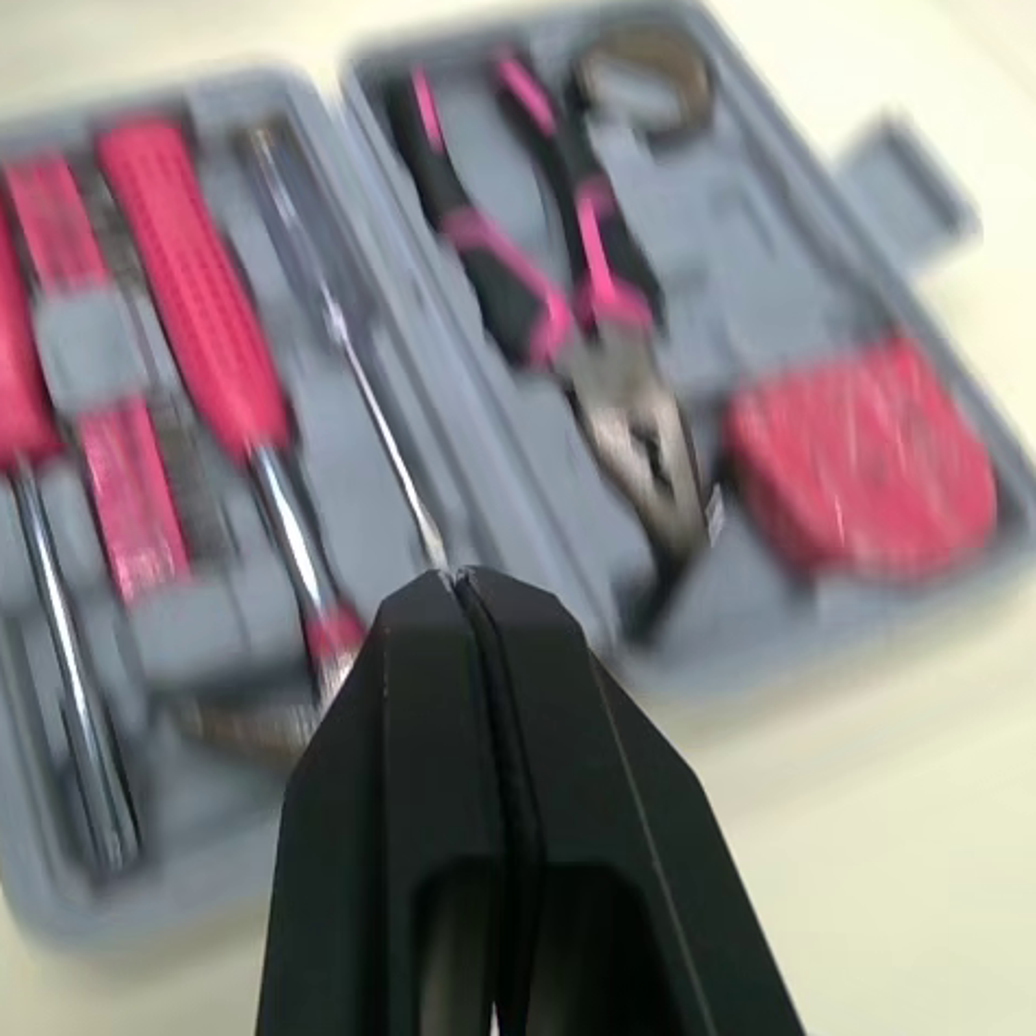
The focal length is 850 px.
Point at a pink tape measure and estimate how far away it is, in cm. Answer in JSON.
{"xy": [862, 470], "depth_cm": 18.7}
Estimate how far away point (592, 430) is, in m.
0.20
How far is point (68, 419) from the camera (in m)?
0.19
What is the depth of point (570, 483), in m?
0.19
